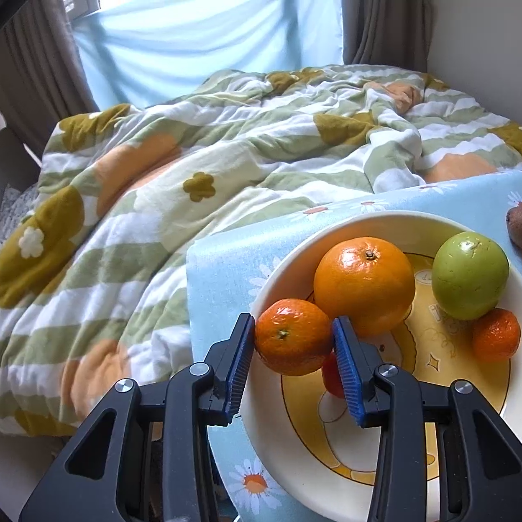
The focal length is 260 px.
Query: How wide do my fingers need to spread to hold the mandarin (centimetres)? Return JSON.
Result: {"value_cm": 3.2}
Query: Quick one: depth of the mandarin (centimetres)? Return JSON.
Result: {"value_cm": 9.6}
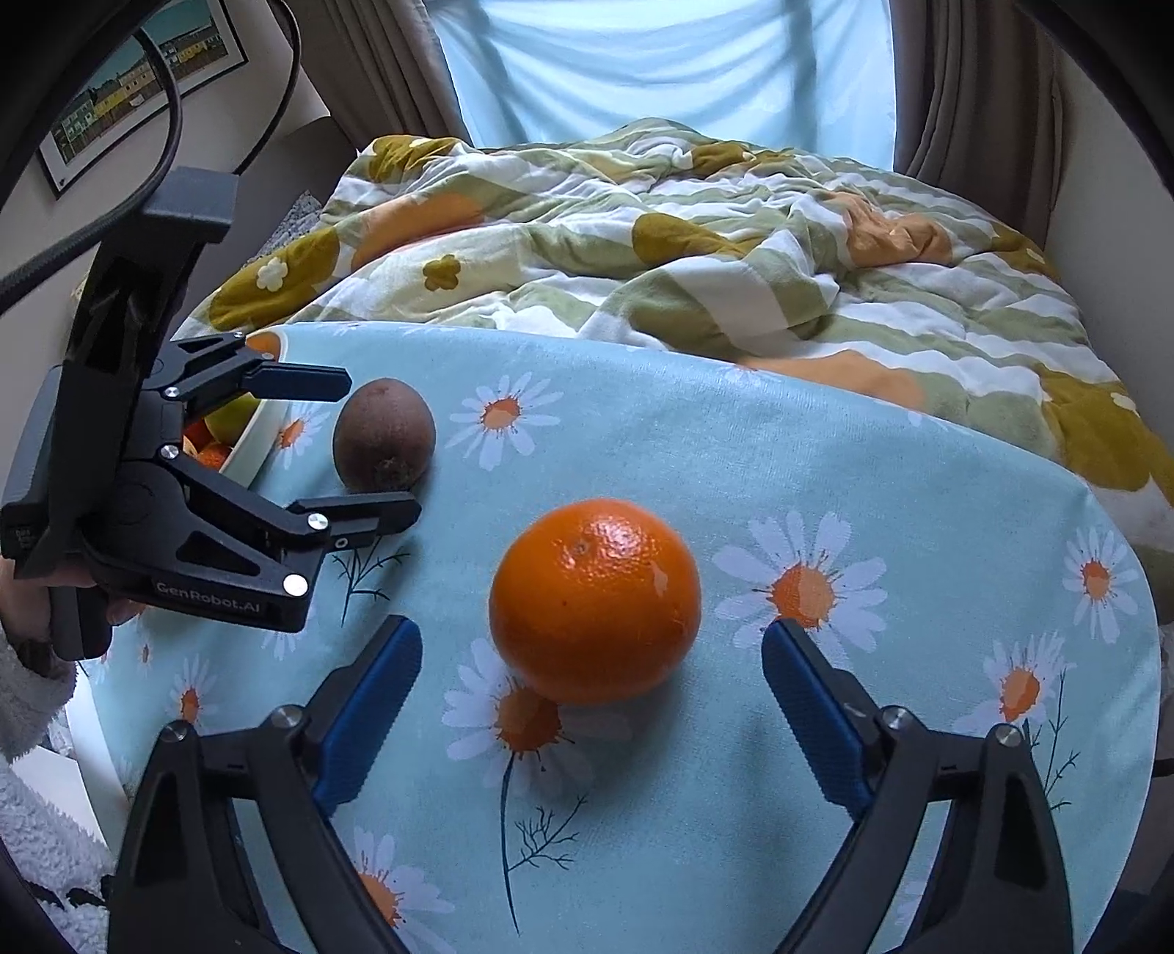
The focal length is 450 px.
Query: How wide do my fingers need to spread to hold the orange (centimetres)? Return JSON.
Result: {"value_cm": 5.6}
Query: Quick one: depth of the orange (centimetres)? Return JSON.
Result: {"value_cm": 10.3}
